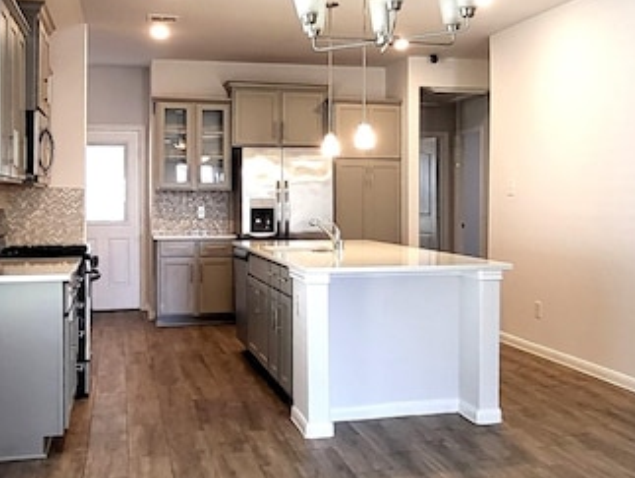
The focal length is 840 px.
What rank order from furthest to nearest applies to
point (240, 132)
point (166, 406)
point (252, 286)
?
point (240, 132) > point (252, 286) > point (166, 406)

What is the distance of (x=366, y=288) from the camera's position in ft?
15.0

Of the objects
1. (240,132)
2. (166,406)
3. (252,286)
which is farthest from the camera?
(240,132)

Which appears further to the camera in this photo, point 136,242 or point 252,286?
point 136,242

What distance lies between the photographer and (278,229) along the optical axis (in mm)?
7962

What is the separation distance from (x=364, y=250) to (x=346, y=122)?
2.85 metres

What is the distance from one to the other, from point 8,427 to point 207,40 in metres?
4.13

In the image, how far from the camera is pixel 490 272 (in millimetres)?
4421

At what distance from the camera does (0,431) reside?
400cm

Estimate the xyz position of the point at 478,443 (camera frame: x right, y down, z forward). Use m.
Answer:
(0.79, 1.00, 4.13)

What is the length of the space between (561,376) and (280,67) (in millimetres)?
4426

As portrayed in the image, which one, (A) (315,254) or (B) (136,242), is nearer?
(A) (315,254)

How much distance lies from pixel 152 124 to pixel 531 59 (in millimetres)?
3706

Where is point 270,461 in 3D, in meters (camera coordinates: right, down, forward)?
(-0.21, 1.02, 3.94)

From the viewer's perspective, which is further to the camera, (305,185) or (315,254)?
(305,185)

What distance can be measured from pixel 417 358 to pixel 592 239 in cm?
168

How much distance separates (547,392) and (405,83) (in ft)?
12.4

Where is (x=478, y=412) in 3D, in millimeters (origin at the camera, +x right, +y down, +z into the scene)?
(856, 912, 4454)

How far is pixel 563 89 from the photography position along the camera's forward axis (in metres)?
5.84

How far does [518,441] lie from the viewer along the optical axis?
4.15 metres

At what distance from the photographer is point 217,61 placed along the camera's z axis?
835 cm

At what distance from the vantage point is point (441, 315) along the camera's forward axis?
4.69m

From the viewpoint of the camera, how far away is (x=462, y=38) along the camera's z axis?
694 centimetres
